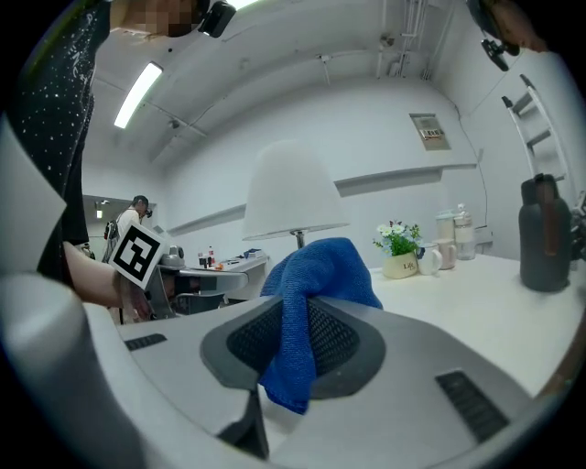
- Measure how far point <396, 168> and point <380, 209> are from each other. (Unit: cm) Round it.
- approx. 50 centimeters
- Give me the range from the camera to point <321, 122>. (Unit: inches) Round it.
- approx. 59 inches
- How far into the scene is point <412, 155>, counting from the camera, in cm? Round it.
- approx. 118 centimeters
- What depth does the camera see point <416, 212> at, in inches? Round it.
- approx. 51 inches
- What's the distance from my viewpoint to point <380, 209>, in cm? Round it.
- approx. 143 centimeters
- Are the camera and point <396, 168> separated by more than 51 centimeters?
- yes
